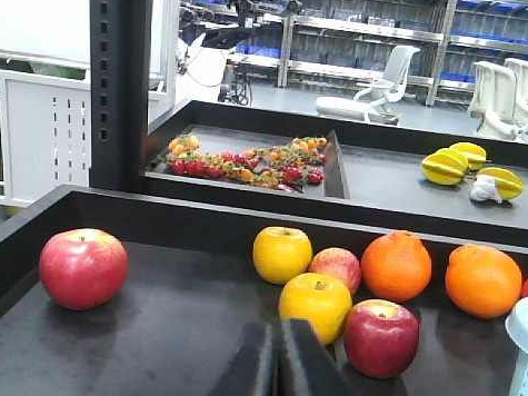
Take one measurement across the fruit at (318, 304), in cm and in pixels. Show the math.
Real size ~ 7.9 cm
Edge pixels: (285, 284), (344, 320)
Size in the image = sqrt((344 - 285)**2 + (320 - 284)**2) = 69 px
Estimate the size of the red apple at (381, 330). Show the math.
Real size ~ 8.5 cm
Edge pixels: (381, 299), (381, 377)
Size in the image = 377 - 299 = 78 px
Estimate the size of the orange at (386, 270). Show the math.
Real size ~ 9.5 cm
Edge pixels: (364, 280), (429, 254)
Size in the image = sqrt((429 - 364)**2 + (280 - 254)**2) = 70 px
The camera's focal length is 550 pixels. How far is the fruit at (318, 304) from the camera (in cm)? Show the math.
Depth = focal length * real size / size in the image = 550 * 7.9 / 69 = 63.0 cm
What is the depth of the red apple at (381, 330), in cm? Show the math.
Depth = focal length * real size / size in the image = 550 * 8.5 / 78 = 59.9 cm
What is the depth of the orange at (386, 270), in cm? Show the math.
Depth = focal length * real size / size in the image = 550 * 9.5 / 70 = 74.6 cm
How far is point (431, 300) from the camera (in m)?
0.776
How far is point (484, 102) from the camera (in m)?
2.876
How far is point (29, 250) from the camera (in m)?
0.706
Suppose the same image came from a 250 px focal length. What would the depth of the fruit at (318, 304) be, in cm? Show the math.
Depth = focal length * real size / size in the image = 250 * 7.9 / 69 = 28.6 cm
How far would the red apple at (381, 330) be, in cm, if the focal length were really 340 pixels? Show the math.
Depth = focal length * real size / size in the image = 340 * 8.5 / 78 = 37.1 cm
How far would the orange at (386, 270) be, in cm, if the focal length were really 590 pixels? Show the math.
Depth = focal length * real size / size in the image = 590 * 9.5 / 70 = 80.1 cm
